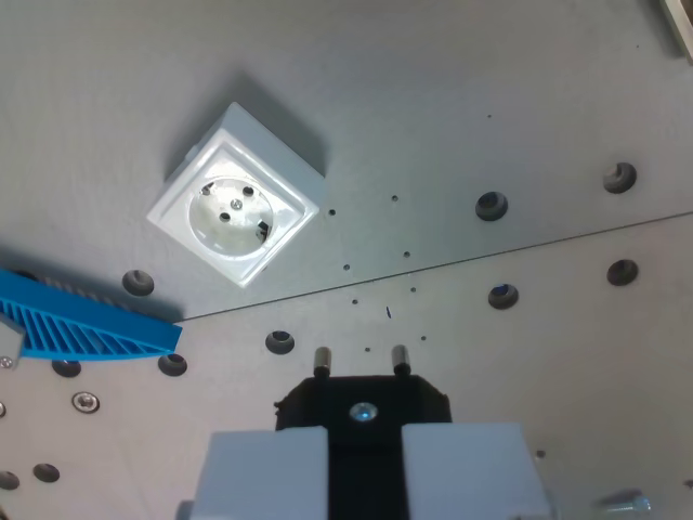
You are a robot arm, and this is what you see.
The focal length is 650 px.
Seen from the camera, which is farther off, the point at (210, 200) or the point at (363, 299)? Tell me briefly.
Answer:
The point at (363, 299), it's more distant.
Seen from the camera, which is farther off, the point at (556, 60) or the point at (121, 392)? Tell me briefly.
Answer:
The point at (121, 392), it's more distant.
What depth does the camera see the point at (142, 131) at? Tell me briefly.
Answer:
Depth: 0.35 metres.
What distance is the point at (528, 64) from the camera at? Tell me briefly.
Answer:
Somewhere near 0.34 metres.
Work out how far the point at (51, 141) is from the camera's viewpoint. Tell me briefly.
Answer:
I'd estimate 0.35 metres.
